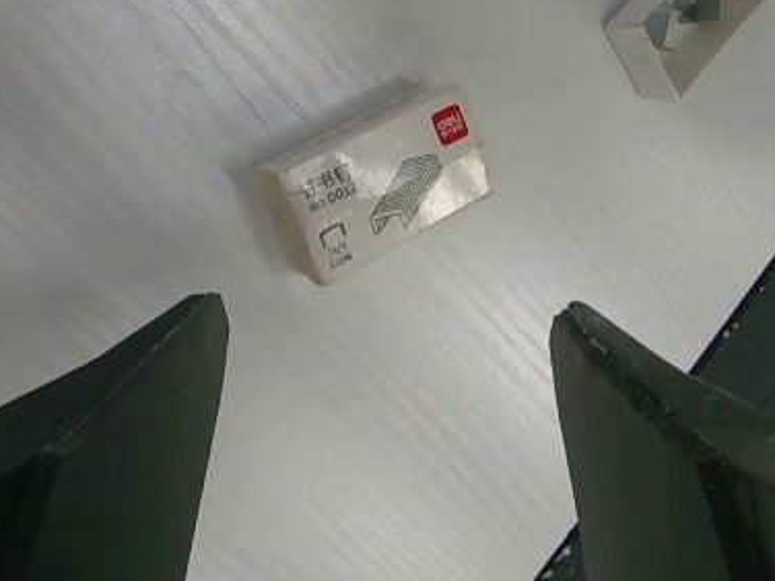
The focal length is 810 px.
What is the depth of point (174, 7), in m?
0.173
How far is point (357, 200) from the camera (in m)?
0.187
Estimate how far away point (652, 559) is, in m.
0.093
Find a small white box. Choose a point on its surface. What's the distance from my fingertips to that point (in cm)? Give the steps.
Where the fingertips would meet: pixel (384, 323), depth ≈ 14.9 cm
Small white box: pixel (394, 172), depth ≈ 19.1 cm
Ahead = object depth − fingertip depth = 19.1 − 14.9 = 4.2 cm
Right of the fingertips ≈ 0.3 cm
Down from the fingertips ≈ -3.0 cm
Straight-line distance = √(ahead² + right² + down²) = √(4.2² + 0.3² + (-3.0)²) = 5.2 cm
